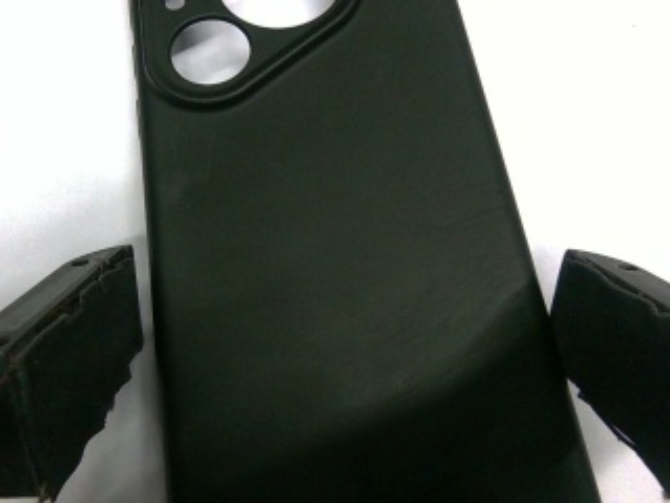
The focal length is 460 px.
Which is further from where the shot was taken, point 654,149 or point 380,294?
point 654,149

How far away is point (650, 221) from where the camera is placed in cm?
10.9

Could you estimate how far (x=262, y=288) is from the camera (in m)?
0.09

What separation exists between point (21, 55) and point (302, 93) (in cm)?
7.2

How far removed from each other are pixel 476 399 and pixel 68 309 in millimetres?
72

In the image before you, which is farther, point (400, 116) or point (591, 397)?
point (400, 116)

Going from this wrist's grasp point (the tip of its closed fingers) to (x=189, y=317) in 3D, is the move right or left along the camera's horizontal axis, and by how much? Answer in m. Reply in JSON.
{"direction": "left", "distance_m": 0.029}

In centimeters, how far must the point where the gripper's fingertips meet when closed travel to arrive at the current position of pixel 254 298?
3.1

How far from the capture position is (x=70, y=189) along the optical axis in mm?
99

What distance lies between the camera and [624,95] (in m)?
0.12

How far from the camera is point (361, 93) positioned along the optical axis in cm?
10.0

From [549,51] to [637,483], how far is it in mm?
98

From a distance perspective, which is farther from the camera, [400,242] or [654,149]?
[654,149]

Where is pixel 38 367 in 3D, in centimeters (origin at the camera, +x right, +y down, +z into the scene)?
(-4.0, 1.6, 5.8)

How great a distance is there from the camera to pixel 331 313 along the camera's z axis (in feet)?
0.29

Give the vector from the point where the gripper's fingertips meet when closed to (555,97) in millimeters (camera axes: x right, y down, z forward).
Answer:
(53, -45, 1)

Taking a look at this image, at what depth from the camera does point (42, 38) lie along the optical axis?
0.353 ft

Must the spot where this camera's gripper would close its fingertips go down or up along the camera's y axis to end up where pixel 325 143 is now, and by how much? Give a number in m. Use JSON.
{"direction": "up", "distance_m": 0.030}

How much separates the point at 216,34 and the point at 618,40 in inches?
4.02

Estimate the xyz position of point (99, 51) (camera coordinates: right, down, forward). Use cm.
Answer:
(-5.8, -5.0, 10.8)

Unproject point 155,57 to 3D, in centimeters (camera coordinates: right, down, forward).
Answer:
(-3.9, -4.3, 9.7)

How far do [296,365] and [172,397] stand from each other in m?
0.02

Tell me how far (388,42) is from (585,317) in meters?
0.07

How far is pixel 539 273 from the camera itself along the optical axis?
10.3 centimetres

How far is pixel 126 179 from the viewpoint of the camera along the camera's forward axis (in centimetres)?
10.0
